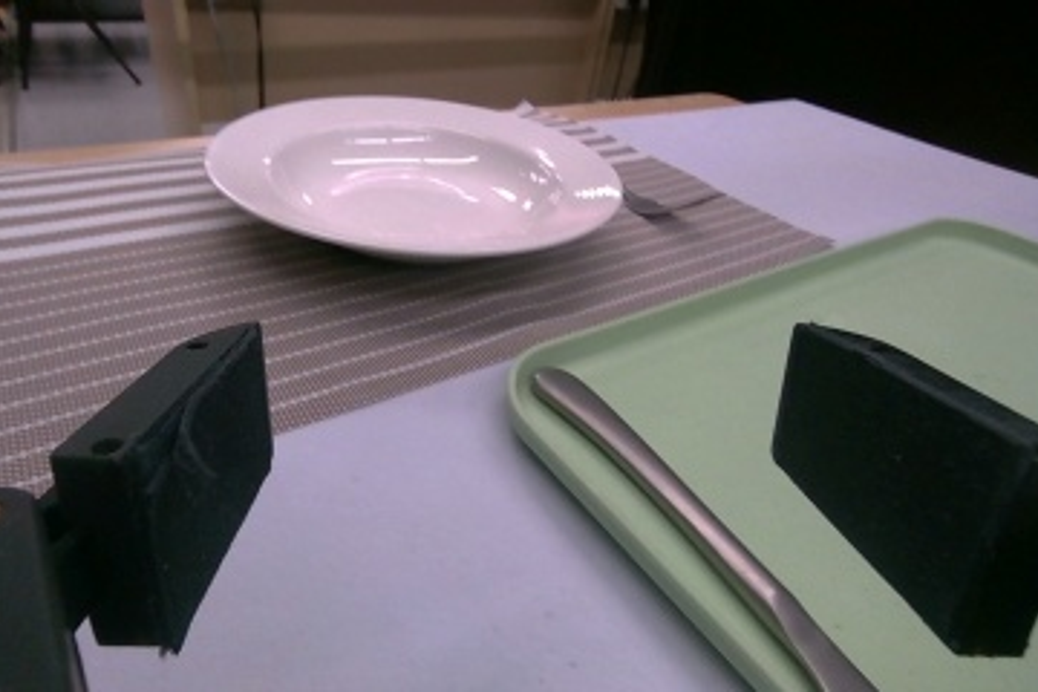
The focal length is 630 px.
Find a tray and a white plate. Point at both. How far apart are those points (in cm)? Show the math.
Tray: at (952, 289), depth ≈ 33.4 cm
White plate: at (410, 180), depth ≈ 36.8 cm
Gap across the image ≈ 30.3 cm
Depth gap = 36.8 - 33.4 = 3.4 cm
Total distance = sqrt(gap across the image^2 + depth gap^2) = sqrt(30.3^2 + 3.4^2) = 30.5 cm
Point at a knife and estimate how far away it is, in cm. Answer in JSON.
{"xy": [557, 387], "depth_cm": 22.4}
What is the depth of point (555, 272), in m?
0.311
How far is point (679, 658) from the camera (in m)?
0.157
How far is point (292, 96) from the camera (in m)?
1.515
